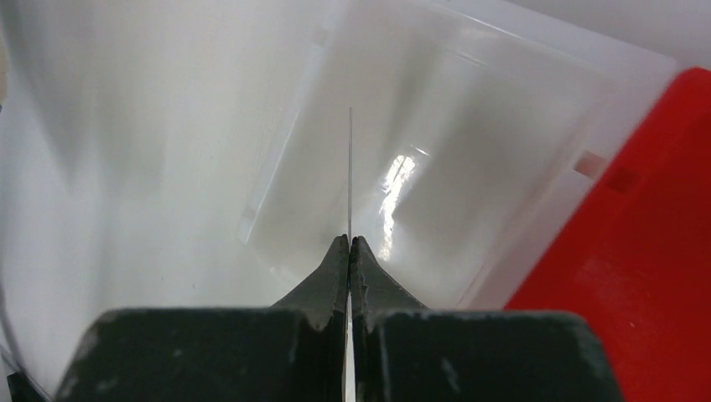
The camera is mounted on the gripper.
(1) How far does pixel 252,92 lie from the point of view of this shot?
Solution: Around 27.0 centimetres
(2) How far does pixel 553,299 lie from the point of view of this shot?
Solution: Around 19.2 centimetres
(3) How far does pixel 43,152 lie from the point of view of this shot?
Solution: Around 41.7 centimetres
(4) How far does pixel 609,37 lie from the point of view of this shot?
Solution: Around 17.0 centimetres
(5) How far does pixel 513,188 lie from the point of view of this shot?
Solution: Around 19.6 centimetres
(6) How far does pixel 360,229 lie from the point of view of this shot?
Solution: Around 24.1 centimetres
